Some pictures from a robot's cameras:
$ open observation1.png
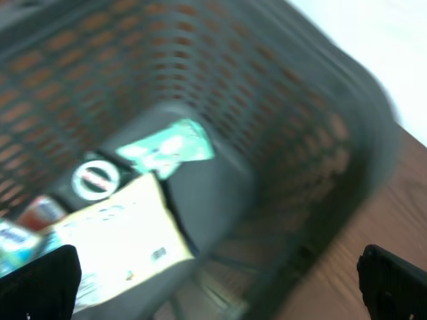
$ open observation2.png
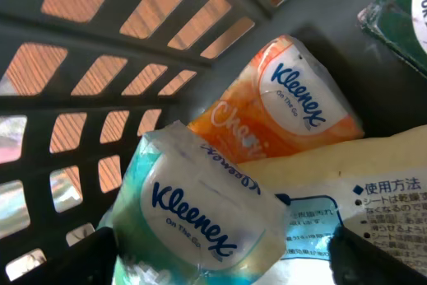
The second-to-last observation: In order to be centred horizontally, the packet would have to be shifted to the right.
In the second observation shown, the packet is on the right.
